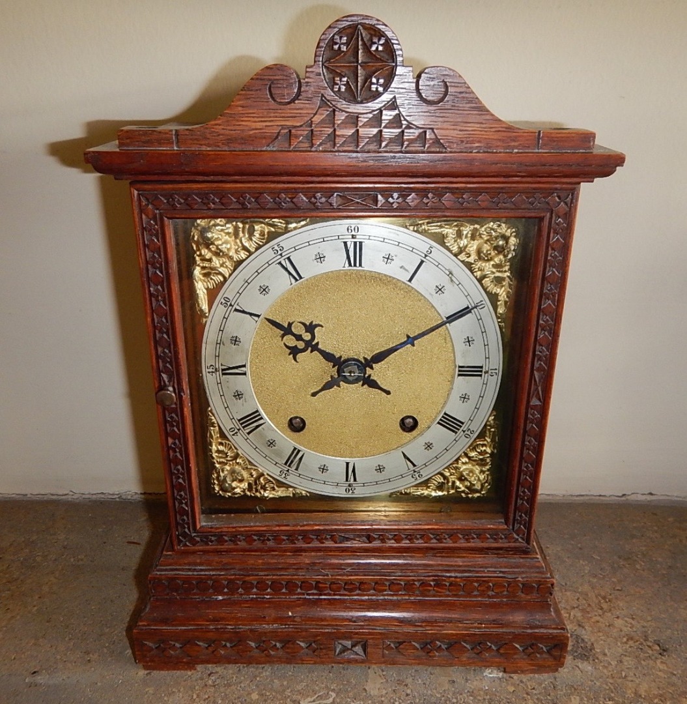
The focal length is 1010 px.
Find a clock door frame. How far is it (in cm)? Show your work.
Pixel: (353, 203)
Edge pixels: (150, 337), (554, 351)
Size in pixels = √((554 - 150)² + (351 - 337)²) = 404 px
True size ≈ 23.0 cm
Depth = focal length × true size / size in pixels = 1010 × 23.0 / 404 = 57.5 cm
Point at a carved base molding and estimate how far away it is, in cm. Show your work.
Pixel: (333, 622)
Edge pixels: (142, 612), (561, 618)
Size in pixels = √((561 - 142)² + (618 - 612)²) = 419 px
True size ≈ 26.2 cm
Depth = focal length × true size / size in pixels = 1010 × 26.2 / 419 = 63.2 cm
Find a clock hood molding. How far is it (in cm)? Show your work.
Pixel: (355, 124)
Edge pixels: (90, 150), (622, 154)
Size in pixels = √((622 - 90)² + (154 - 150)²) = 532 px
True size ≈ 27.9 cm
Depth = focal length × true size / size in pixels = 1010 × 27.9 / 532 = 53.0 cm
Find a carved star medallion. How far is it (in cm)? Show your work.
Pixel: (359, 63)
Edge pixels: (355, 102), (363, 25)
Size in pixels = √((363 - 355)² + (102 - 25)²) = 77 px
True size ≈ 4.0 cm
Depth = focal length × true size / size in pixels = 1010 × 4.0 / 77 = 52.5 cm
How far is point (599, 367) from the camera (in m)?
0.754
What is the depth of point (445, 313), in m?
0.579
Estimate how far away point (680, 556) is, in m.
0.733
